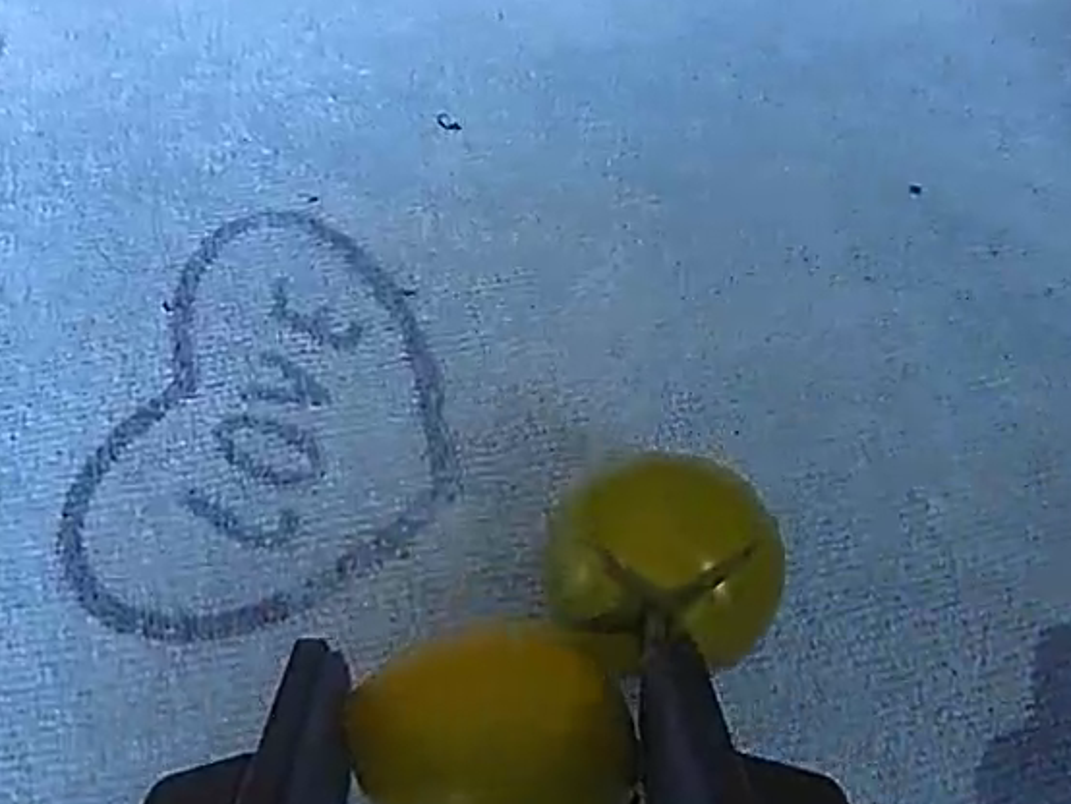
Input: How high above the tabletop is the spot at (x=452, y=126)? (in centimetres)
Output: 0.0
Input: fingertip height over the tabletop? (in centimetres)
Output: 1.7
